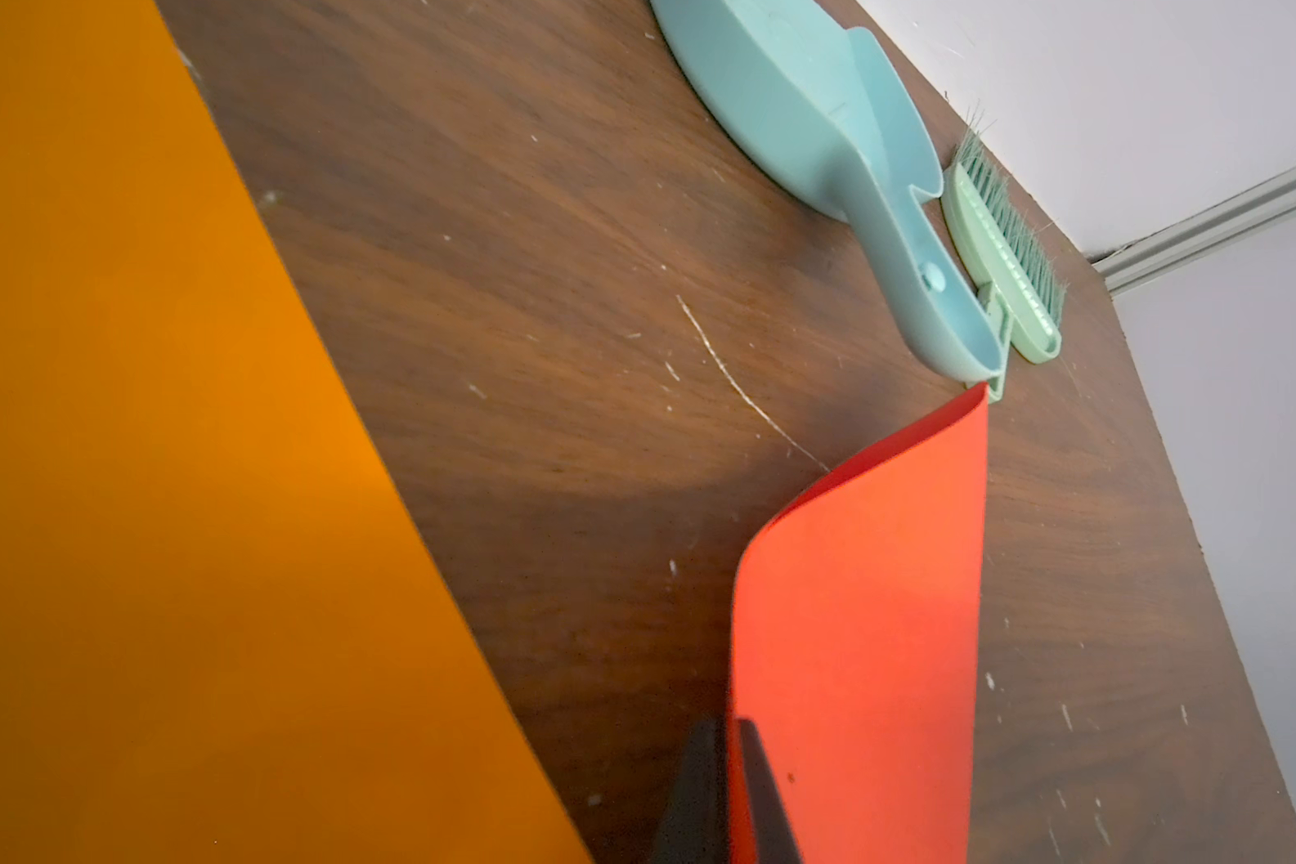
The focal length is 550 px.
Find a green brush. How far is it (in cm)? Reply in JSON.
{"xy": [1006, 262], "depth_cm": 30.7}
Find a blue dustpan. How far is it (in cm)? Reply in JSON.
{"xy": [799, 85], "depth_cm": 15.5}
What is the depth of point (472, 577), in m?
0.088
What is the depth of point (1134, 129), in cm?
44.7
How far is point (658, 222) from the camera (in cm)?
14.3
